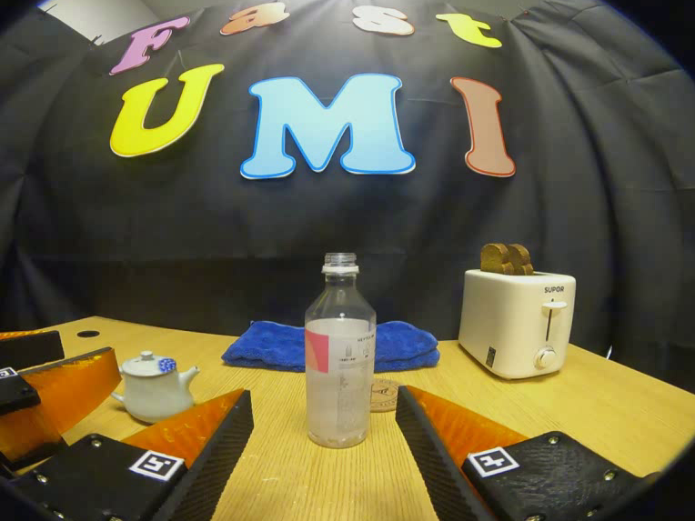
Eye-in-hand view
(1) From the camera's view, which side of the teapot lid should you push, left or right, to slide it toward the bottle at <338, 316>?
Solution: Left.
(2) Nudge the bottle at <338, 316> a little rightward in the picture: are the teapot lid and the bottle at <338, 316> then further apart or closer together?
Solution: Further apart.
